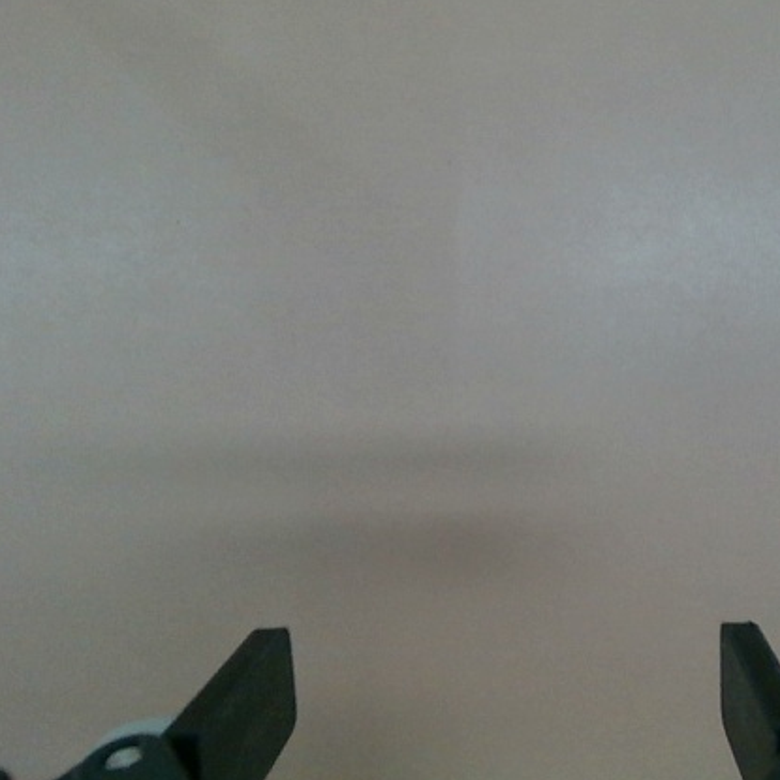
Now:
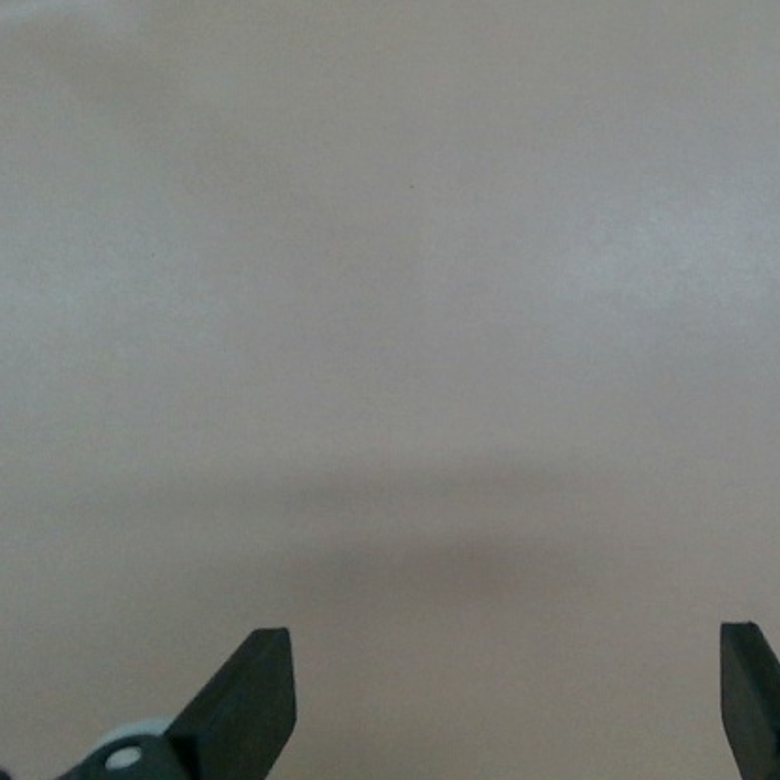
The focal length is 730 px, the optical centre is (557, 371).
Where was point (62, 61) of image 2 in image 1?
[90, 15]
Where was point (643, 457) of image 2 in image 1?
[677, 452]
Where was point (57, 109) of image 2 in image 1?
[83, 66]
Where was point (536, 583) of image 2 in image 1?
[561, 576]
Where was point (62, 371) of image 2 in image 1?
[81, 338]
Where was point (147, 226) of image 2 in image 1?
[173, 192]
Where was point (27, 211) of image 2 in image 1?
[48, 171]
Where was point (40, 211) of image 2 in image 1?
[62, 172]
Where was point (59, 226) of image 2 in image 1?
[81, 188]
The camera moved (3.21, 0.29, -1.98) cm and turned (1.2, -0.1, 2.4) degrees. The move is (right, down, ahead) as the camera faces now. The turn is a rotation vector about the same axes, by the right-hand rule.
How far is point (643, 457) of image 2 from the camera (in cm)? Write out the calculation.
Match in image 1: (677, 452)
Lens distortion: small
Corrected for the turn = (677, 452) rotated by (-1.2, 0.1, -2.4) degrees = (682, 462)
Shift in x = 682 - 643 = 39 px
Pixels from centre = 682 - 557 = 125 px
Depth = (focal length × move right - pixels from centre × move ahead) / shift = (730 × 3.21 - 125 × (-1.98)) / 39 = (2343.3 - (-247.5)) / 39 = 2590.8 / 39 = 66.4 cm
